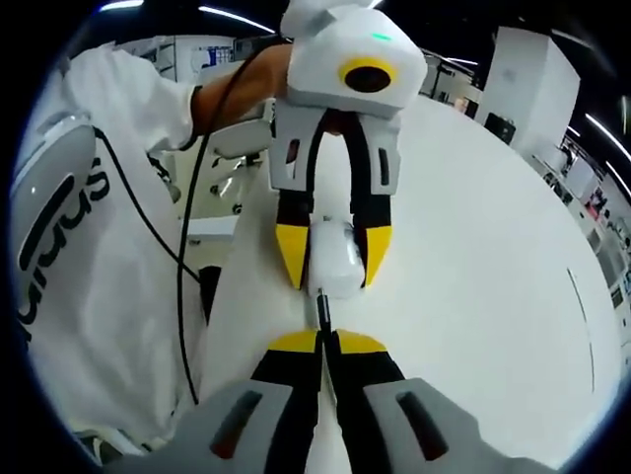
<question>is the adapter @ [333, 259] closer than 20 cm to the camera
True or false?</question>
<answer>true</answer>
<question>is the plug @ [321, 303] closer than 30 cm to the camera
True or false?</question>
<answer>true</answer>
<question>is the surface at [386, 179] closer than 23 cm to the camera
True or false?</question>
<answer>true</answer>
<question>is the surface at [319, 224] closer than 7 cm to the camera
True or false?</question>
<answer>false</answer>
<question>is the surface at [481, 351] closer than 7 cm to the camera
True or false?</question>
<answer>false</answer>
